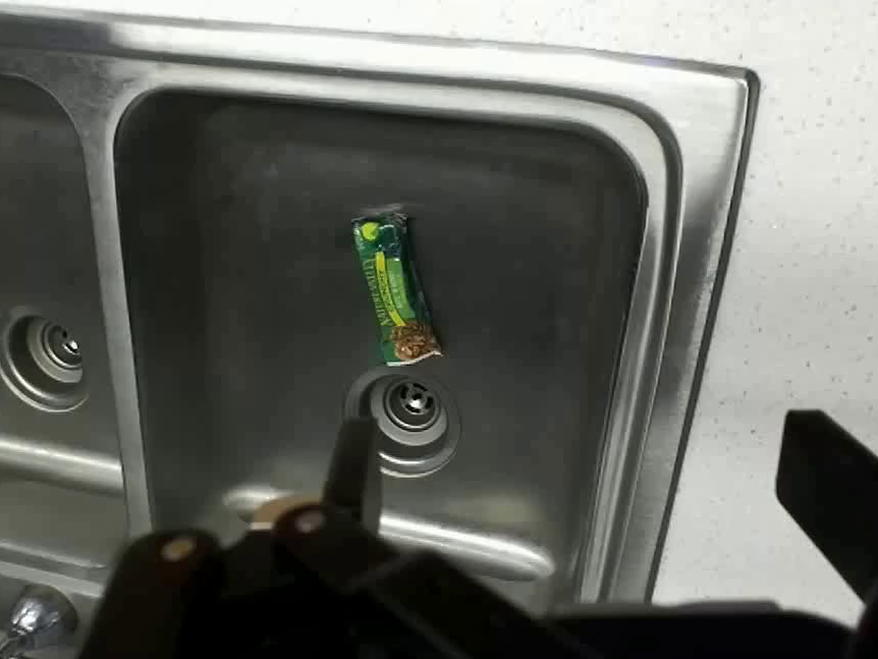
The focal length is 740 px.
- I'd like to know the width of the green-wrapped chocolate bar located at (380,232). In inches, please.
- About 1.6 in, judging by the image.
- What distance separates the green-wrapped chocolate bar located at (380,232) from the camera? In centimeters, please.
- The green-wrapped chocolate bar located at (380,232) sits about 59.2 cm away.
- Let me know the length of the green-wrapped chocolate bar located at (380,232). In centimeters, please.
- About 12.9 cm, I think.
